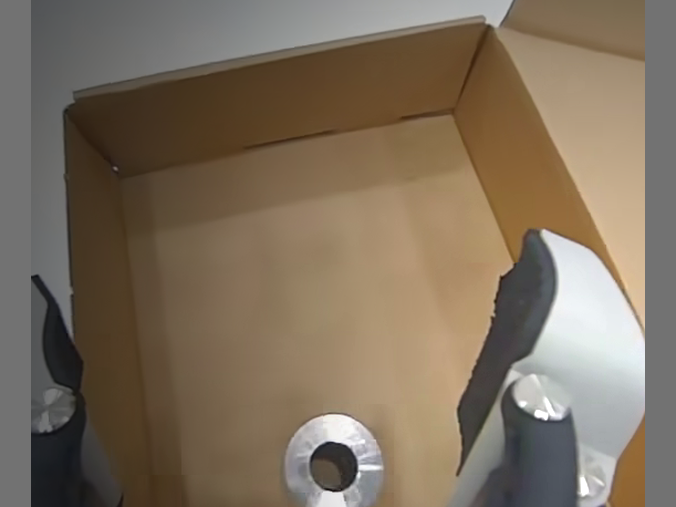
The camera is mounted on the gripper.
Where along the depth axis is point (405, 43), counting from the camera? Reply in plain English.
Point (405, 43) sits 26.4 cm from the camera.

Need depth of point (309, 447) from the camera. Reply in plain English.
As far as I can tell, point (309, 447) is 19.8 cm from the camera.

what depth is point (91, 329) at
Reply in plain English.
The distance from the camera to point (91, 329) is 21.4 cm.

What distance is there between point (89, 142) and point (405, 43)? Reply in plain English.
From point (89, 142) to point (405, 43) it is 16.7 cm.

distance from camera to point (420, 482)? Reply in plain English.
Point (420, 482) appears at a camera distance of 24.2 cm.

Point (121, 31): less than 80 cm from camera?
yes

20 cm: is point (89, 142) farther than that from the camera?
yes

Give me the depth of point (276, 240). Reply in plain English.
The camera is separated from point (276, 240) by 28.7 cm.

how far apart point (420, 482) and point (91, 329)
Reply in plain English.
The actual distance between point (420, 482) and point (91, 329) is close to 16.1 cm.

